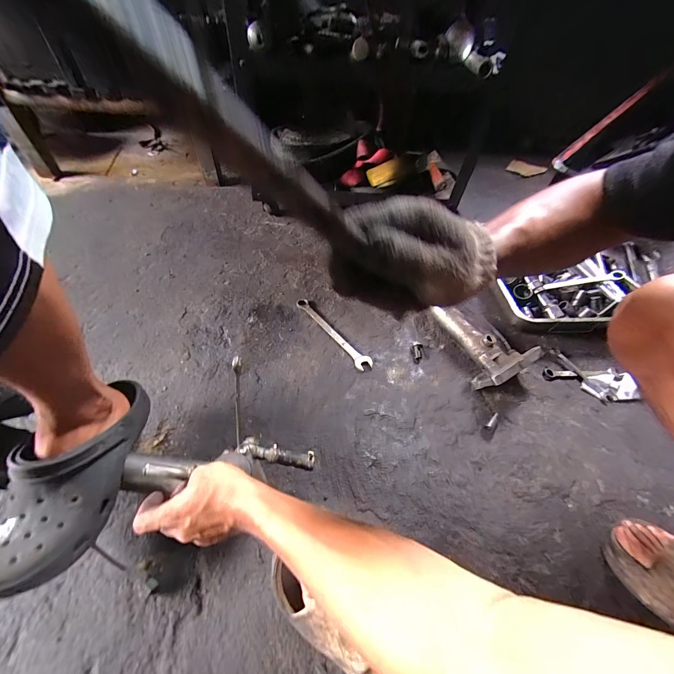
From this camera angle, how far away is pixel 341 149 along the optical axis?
0.89 meters

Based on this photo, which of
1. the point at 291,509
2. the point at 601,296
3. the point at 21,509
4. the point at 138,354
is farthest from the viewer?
the point at 601,296

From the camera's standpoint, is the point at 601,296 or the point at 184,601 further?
the point at 601,296

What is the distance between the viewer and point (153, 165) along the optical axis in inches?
43.43

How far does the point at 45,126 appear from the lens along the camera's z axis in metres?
1.19

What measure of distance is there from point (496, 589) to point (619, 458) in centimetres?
55.9

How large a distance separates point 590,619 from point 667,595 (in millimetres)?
452

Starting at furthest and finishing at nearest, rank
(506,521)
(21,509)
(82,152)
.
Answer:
(82,152) → (506,521) → (21,509)

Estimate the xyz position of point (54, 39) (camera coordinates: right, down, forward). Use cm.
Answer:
(-66.5, -70.0, 69.1)

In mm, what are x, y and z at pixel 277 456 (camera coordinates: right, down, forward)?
(-90, 181, 444)

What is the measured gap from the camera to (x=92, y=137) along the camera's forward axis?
4.041 feet

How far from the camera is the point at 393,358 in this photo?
2.148 ft

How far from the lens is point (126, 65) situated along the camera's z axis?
750 mm

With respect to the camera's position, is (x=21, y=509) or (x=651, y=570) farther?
(x=651, y=570)

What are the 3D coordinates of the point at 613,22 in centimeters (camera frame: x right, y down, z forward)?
(90.2, -102.5, 95.7)

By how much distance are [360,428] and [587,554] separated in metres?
0.40

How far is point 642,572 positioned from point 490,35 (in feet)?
3.71

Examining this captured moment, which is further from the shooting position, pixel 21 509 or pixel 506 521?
pixel 506 521

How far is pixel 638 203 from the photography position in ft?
0.94

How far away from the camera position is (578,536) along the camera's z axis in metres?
0.47

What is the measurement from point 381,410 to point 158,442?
0.41m

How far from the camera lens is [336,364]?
0.64 metres

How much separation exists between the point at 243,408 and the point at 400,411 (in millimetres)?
306
